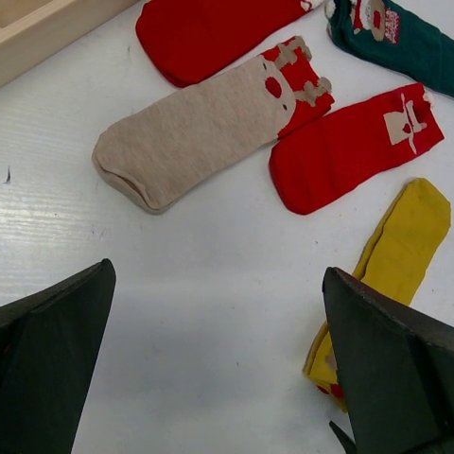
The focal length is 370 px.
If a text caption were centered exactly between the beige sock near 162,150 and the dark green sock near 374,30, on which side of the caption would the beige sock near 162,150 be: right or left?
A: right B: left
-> B
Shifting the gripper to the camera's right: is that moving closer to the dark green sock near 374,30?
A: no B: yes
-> B
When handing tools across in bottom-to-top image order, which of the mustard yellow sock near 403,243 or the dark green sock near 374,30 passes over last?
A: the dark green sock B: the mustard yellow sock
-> A
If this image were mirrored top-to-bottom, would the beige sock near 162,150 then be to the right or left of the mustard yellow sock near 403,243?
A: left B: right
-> A
